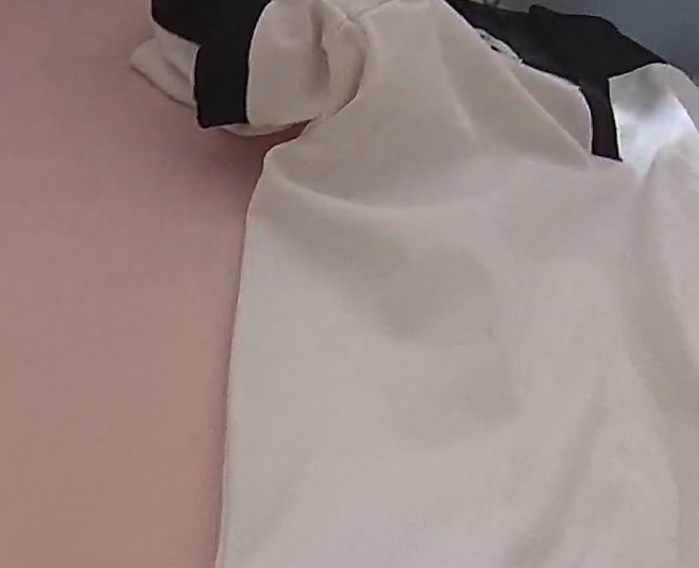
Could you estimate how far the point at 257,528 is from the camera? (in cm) 17.3 centimetres
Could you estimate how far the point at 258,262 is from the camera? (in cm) 24.0 centimetres
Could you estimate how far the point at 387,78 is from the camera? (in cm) 27.4 centimetres
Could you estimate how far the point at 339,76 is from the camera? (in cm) 26.6 centimetres
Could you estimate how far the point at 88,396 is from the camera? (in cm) 18.7 centimetres
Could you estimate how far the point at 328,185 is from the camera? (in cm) 27.0 centimetres
